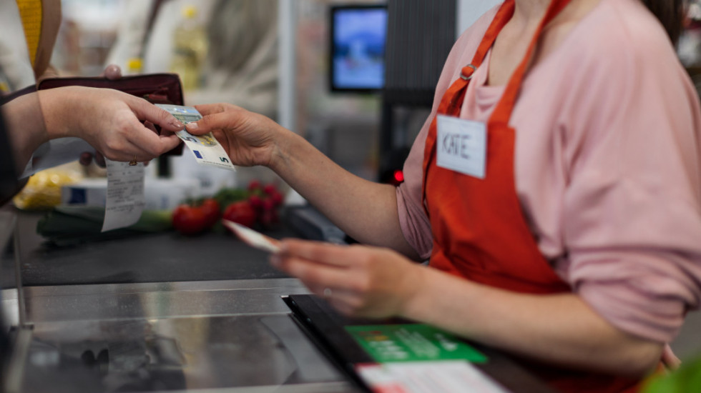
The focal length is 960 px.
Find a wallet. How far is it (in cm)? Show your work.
Position in the image: (132, 87)
Edge pixels: (41, 81), (182, 97)
Span in pixels = sqrt((182 - 41)**2 + (97 - 81)**2) = 142 px
Physical span ~ 17.9 cm
Distance = focal length * physical span / span in pixels = 960 * 17.9 / 142 = 121.0 cm
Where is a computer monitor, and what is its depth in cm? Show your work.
Position in the image: (358, 48)
Edge pixels: (355, 91), (360, 5)
Span in pixels = sqrt((360 - 355)**2 + (91 - 5)**2) = 86 px
Physical span ~ 27.5 cm
Distance = focal length * physical span / span in pixels = 960 * 27.5 / 86 = 307.0 cm
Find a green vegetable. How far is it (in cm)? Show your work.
Position in the image: (92, 224)
Edge pixels: (36, 226), (171, 223)
Span in pixels = sqrt((171 - 36)**2 + (226 - 223)**2) = 135 px
Physical span ~ 18.6 cm
Distance = focal length * physical span / span in pixels = 960 * 18.6 / 135 = 132.3 cm
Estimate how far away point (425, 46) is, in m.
1.481
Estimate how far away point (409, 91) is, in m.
1.533
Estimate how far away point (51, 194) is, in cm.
155.1
